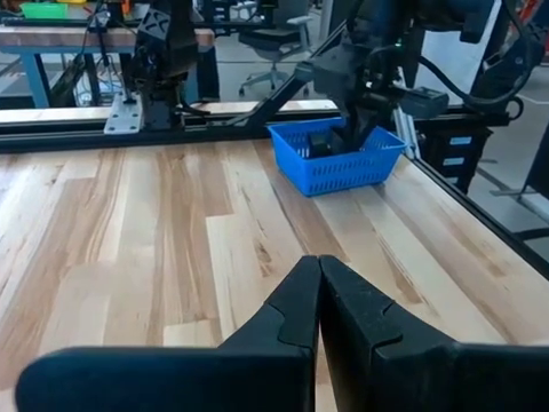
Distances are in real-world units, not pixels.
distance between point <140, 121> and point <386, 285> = 445 mm
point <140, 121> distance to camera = 583 mm
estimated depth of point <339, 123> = 529 mm
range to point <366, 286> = 81 mm
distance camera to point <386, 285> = 337 mm
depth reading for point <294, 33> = 3225 mm
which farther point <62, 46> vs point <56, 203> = point <62, 46>
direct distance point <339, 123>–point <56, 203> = 375 mm
